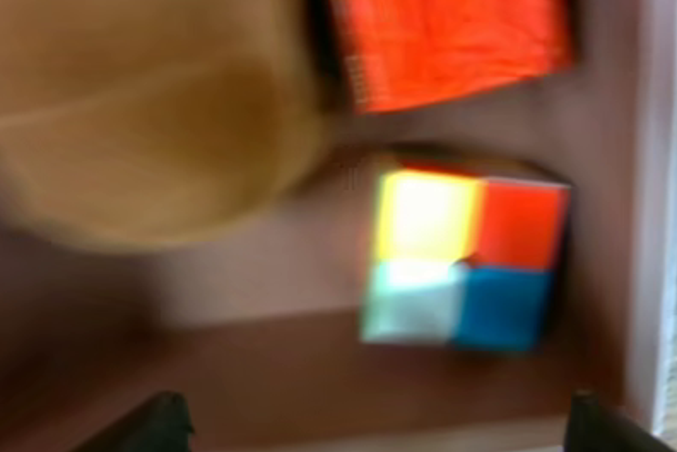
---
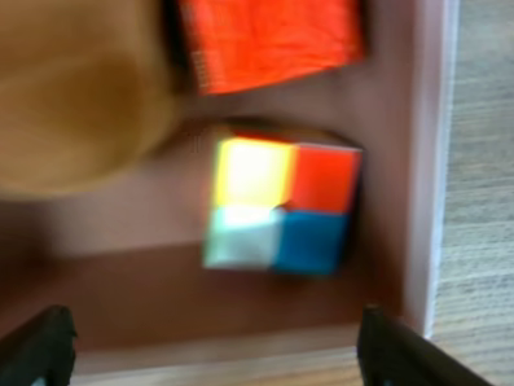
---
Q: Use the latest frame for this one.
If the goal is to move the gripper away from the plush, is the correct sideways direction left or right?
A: right
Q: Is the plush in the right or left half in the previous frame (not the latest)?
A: left
